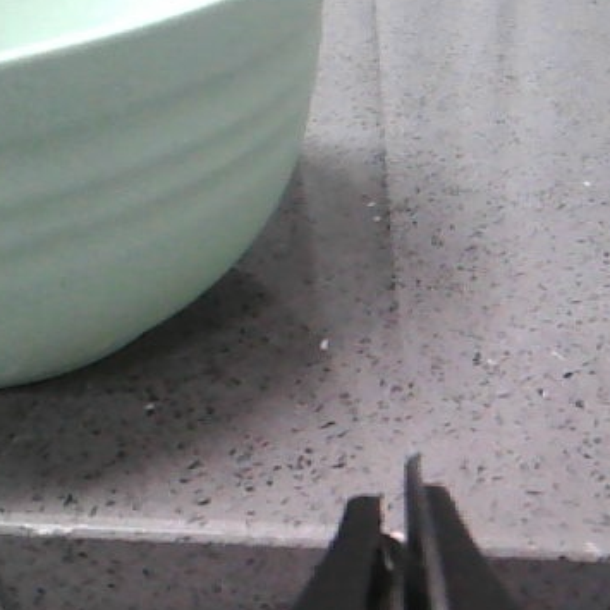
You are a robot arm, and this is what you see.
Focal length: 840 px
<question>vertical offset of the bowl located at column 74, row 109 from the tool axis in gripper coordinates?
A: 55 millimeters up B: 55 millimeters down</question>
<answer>A</answer>
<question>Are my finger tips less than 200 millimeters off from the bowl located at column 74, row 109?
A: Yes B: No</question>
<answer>A</answer>
